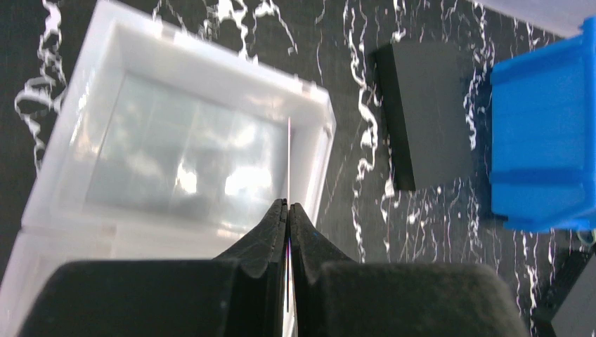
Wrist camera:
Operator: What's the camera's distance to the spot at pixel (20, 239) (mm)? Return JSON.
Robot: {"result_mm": 141}
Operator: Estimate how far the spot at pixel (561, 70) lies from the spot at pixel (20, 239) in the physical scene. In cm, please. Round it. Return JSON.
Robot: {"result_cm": 50}
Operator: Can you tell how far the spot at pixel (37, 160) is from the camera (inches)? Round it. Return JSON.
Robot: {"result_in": 8}
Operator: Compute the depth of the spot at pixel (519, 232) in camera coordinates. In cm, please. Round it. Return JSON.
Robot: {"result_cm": 44}
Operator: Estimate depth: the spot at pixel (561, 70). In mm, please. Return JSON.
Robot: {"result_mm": 343}
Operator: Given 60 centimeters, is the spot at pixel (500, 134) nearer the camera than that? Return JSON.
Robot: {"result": true}
